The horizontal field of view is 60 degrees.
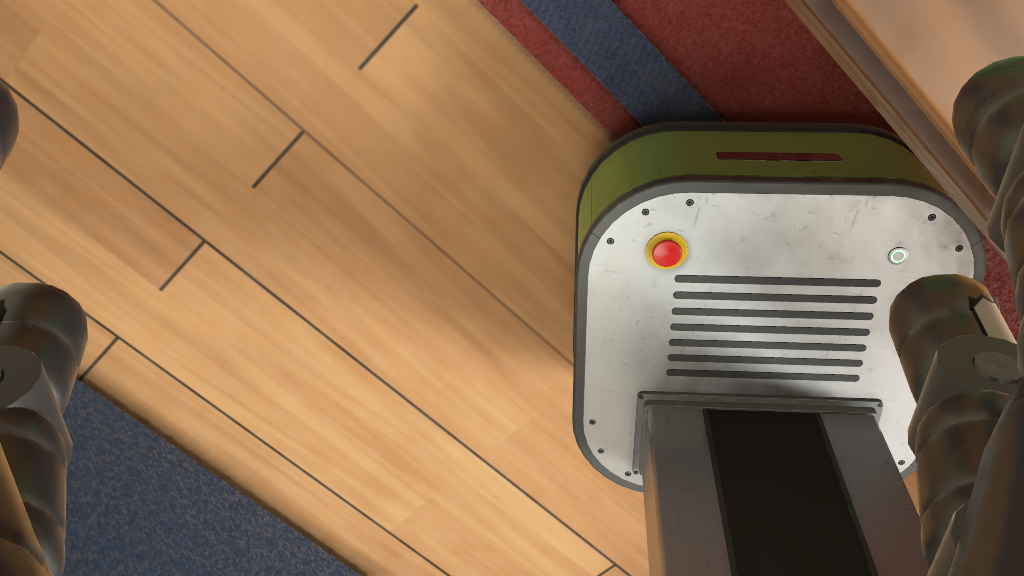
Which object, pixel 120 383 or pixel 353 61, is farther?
pixel 120 383

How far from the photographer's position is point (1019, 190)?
3.93 inches

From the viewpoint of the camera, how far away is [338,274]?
1.325 meters

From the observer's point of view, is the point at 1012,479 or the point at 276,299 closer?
the point at 1012,479

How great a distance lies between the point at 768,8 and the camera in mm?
1105

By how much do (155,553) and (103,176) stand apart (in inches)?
21.65

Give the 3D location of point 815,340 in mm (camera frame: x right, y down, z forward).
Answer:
(359, 62, 1040)

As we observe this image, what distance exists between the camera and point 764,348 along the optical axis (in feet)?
3.441

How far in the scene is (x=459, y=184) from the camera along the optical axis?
4.097 ft

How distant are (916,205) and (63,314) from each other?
37.69 inches

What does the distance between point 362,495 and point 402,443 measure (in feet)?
0.456

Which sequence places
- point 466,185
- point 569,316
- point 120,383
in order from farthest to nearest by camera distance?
point 120,383
point 569,316
point 466,185

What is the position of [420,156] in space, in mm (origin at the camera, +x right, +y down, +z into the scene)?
(-128, -184, 1231)

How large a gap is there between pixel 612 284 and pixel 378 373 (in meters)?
0.527

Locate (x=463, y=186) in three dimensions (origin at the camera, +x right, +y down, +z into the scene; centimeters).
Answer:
(-6.9, -14.4, 125.0)

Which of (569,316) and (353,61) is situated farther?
(569,316)

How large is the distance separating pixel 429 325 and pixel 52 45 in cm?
64.7

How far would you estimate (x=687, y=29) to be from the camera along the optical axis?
112.1 cm

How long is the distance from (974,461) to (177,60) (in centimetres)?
123.0

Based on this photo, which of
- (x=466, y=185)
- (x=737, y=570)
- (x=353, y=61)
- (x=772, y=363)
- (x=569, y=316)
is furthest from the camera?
(x=569, y=316)

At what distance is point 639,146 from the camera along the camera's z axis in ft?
3.530

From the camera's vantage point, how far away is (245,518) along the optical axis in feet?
4.728

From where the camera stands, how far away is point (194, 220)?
4.241ft
